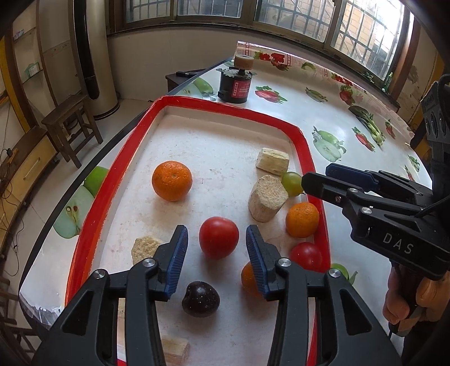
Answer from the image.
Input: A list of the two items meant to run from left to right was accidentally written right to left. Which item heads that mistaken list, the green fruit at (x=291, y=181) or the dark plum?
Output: The green fruit
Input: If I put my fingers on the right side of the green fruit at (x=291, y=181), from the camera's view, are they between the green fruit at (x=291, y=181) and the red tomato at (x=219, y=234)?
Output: No
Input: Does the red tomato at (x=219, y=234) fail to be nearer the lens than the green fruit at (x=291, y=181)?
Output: No
